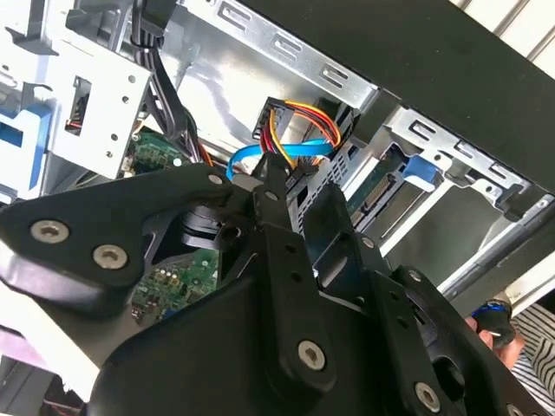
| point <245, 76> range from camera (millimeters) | 302 |
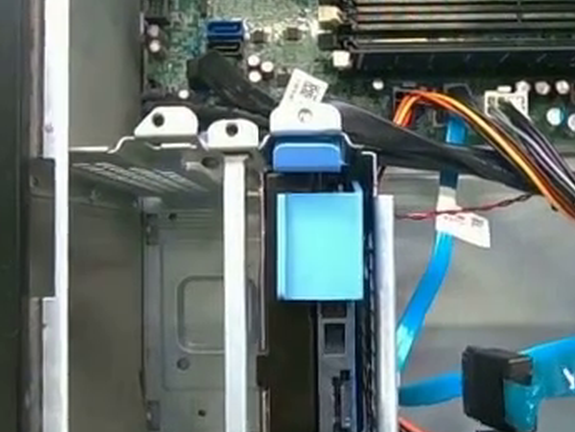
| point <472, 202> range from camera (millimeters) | 257 |
